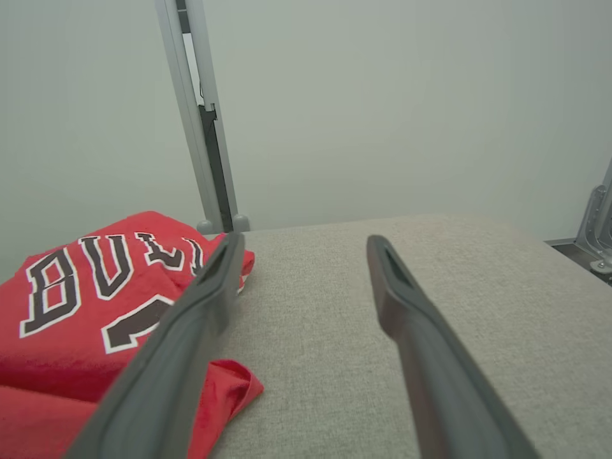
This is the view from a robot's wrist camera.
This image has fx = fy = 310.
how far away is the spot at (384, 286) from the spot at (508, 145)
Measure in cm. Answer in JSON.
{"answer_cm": 83}
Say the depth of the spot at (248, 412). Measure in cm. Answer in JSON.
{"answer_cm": 19}
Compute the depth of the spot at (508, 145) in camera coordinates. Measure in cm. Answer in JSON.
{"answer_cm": 74}
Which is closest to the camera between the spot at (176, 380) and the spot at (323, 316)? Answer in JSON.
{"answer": "spot at (176, 380)"}
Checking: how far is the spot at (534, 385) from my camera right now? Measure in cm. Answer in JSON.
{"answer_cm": 19}
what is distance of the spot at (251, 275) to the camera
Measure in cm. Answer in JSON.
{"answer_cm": 33}
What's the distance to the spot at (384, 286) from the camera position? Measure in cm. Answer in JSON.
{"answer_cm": 9}
